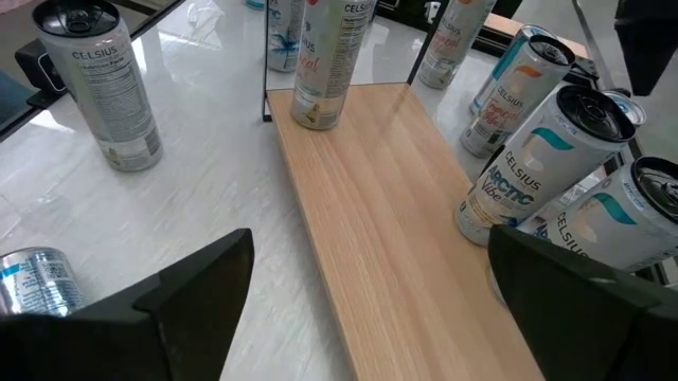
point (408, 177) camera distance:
37 centimeters
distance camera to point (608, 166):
52 centimeters
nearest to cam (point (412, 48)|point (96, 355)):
point (96, 355)
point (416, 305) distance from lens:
29 centimeters
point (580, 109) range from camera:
22 centimeters
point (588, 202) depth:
22 centimeters
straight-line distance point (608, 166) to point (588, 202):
40 centimeters
